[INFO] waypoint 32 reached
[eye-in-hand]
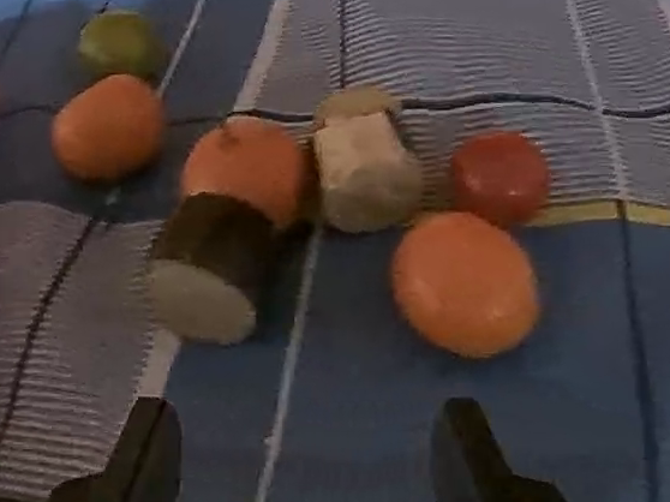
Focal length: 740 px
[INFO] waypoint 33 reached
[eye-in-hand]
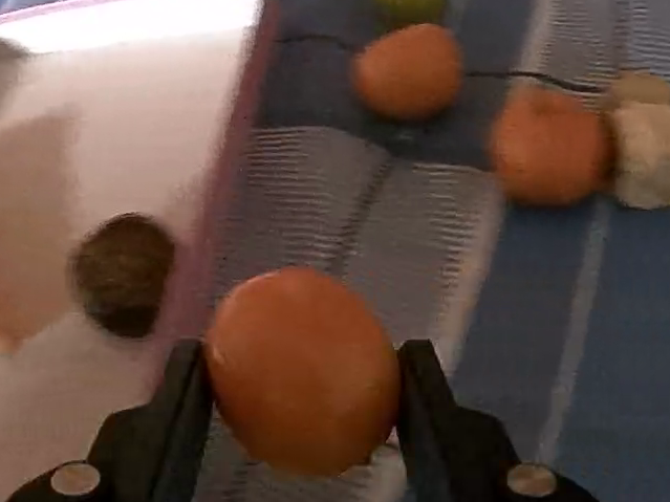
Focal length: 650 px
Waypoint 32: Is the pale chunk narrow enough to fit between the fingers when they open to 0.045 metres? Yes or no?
Yes

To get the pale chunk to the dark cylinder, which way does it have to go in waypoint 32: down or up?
down

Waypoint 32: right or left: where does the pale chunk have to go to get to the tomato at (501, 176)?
right

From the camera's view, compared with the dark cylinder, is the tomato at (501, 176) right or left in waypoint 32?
right

